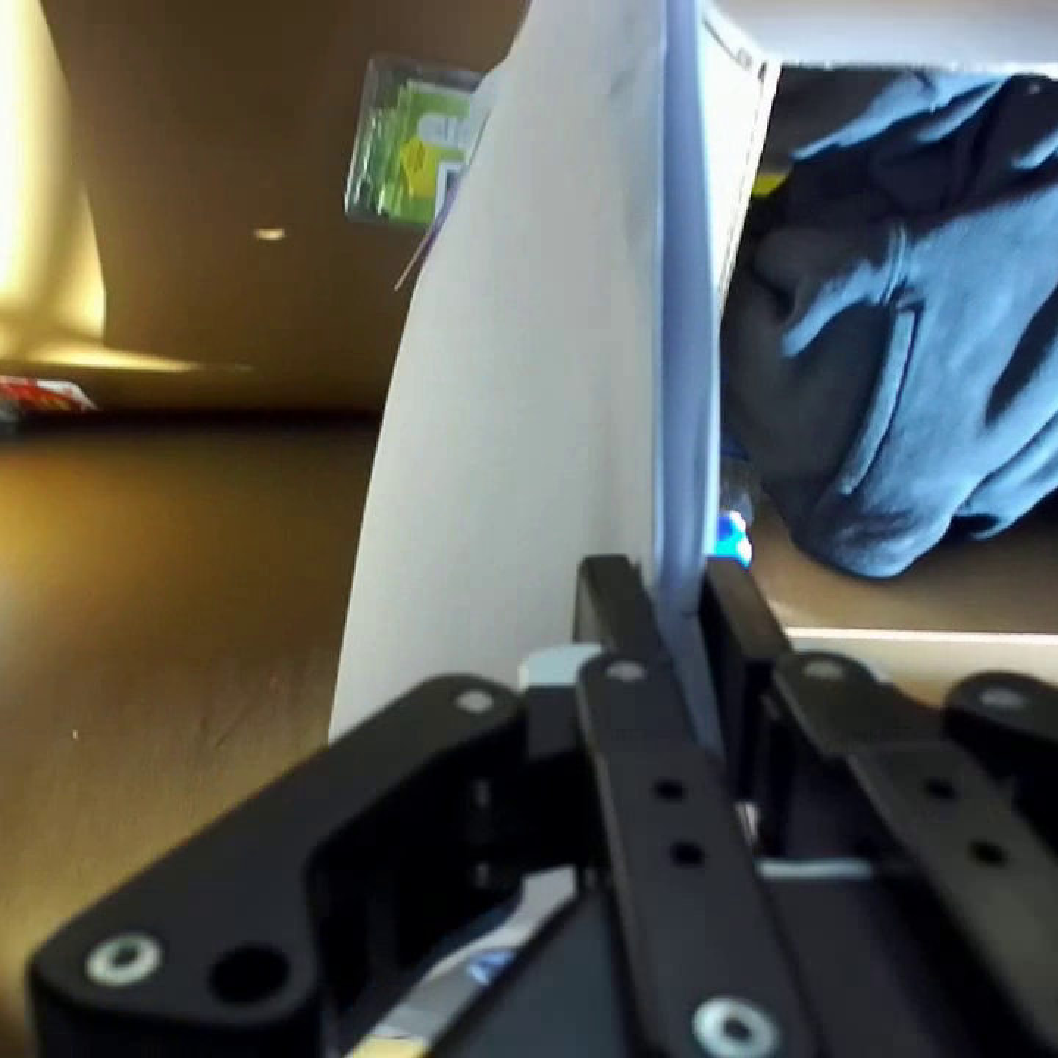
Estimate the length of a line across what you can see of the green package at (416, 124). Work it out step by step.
Real size ≈ 9.4 cm
Edge pixels: (398, 224), (428, 64)
Apparent size = √((428 - 398)² + (224 - 64)²) = 163 px
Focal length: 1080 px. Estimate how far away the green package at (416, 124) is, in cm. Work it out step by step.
Depth = focal length × real size / apparent size = 1080 × 9.4 / 163 = 62.3 cm
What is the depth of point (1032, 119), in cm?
54.8
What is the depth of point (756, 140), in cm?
46.7
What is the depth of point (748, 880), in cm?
8.7
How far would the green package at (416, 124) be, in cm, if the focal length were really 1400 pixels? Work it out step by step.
Depth = focal length × real size / apparent size = 1400 × 9.4 / 163 = 80.7 cm
